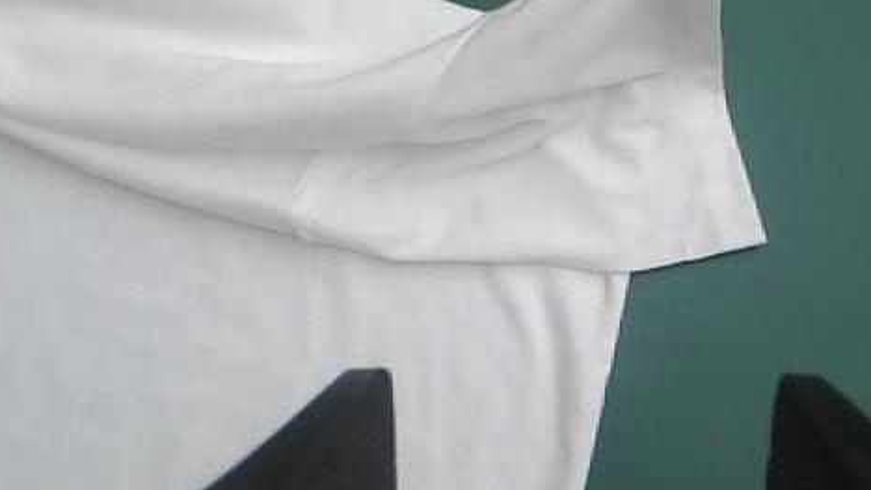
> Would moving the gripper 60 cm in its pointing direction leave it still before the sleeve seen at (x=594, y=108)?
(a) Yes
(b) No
(b)
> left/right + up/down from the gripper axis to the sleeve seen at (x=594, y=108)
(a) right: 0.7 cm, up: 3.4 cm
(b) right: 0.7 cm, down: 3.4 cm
(b)
